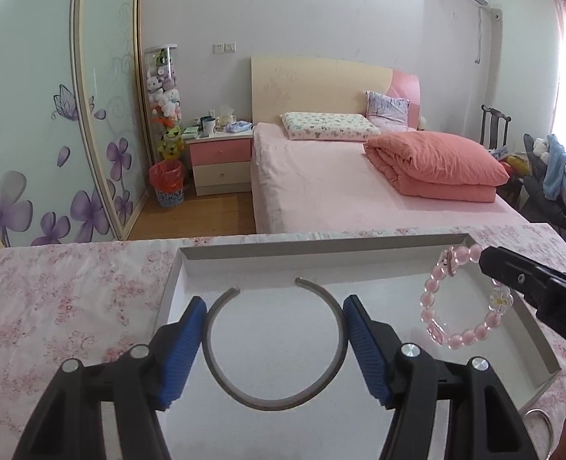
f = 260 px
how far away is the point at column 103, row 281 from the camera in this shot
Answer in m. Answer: About 0.224 m.
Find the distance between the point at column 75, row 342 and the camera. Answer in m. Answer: About 0.159 m.
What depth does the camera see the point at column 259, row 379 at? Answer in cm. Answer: About 15.8 cm.
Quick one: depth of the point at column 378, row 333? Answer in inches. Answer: About 3.1 in.
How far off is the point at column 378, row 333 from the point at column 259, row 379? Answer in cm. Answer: About 11.5 cm.
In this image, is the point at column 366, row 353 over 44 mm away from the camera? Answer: Yes.
